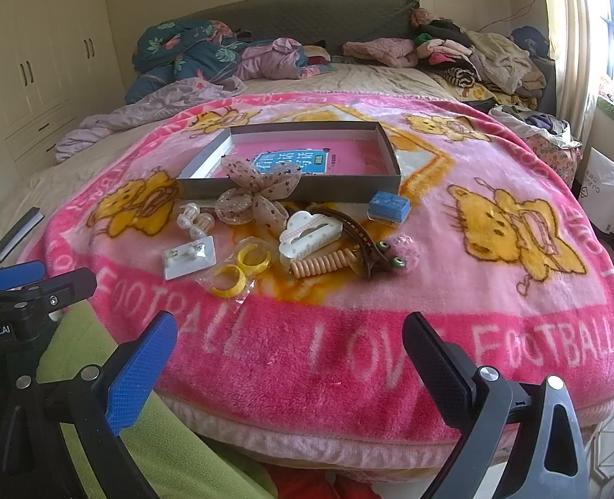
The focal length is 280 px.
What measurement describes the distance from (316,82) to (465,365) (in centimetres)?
127.7

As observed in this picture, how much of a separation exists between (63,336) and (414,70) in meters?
1.797

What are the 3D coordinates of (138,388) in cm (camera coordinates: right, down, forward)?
(-5.6, 4.8, 7.2)

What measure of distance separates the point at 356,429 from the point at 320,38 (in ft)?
7.328

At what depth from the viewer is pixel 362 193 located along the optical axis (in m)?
0.335

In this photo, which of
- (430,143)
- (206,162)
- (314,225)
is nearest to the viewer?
(314,225)

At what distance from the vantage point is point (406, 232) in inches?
11.86

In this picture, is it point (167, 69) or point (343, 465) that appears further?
point (167, 69)

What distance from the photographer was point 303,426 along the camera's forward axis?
194 millimetres

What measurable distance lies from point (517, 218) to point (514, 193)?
2.81 inches

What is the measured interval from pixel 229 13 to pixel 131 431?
2.533 metres

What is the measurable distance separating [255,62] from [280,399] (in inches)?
59.80

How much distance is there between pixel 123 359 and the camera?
72 millimetres

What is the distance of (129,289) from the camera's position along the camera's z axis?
0.275 metres

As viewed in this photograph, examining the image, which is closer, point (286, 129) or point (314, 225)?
point (314, 225)

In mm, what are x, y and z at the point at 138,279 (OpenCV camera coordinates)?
(-199, 37, 283)

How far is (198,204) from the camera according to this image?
338mm

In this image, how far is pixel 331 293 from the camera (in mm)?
263

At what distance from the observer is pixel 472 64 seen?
117.4 cm

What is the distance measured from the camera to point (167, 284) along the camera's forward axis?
278 mm

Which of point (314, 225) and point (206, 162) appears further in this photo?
point (206, 162)

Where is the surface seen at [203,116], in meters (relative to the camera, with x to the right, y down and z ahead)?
(-0.302, -0.389, 0.708)

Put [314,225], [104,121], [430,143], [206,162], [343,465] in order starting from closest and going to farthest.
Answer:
[343,465], [314,225], [206,162], [430,143], [104,121]
